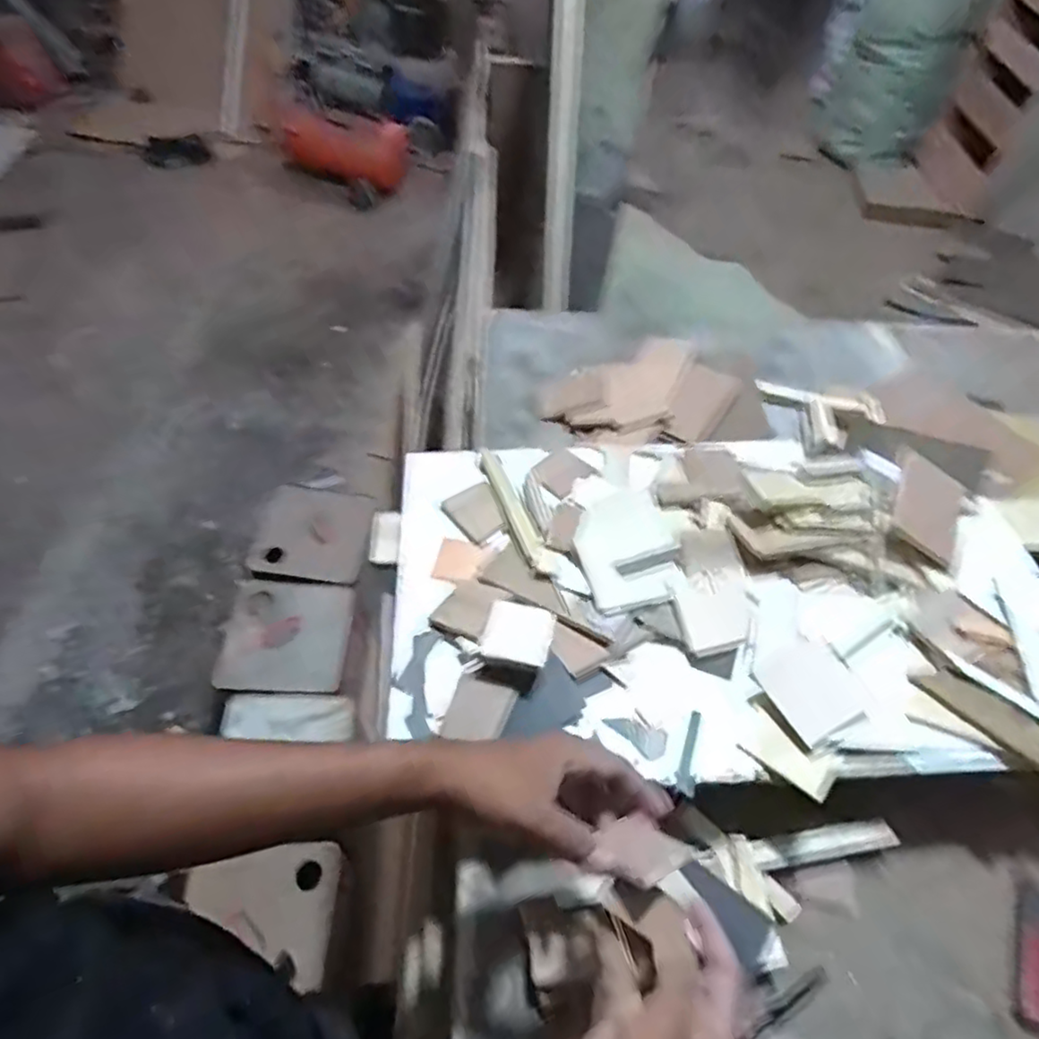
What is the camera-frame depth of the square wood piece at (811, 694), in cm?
61.1
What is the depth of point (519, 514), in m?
0.751
